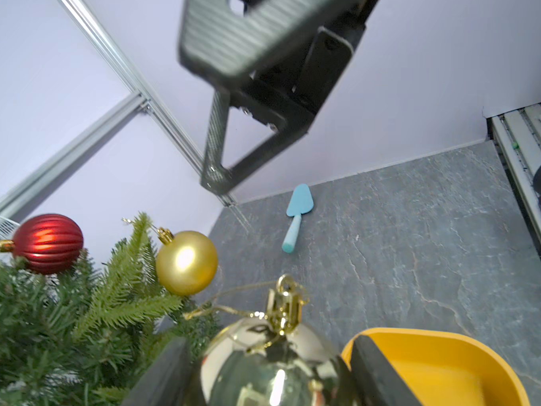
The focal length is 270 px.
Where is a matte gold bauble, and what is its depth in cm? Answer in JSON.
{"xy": [188, 258], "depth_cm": 24.4}
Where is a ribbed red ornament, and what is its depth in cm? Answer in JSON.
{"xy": [48, 238], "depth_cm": 25.3}
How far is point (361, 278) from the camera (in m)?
0.445
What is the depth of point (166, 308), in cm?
25.2
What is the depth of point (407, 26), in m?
0.471
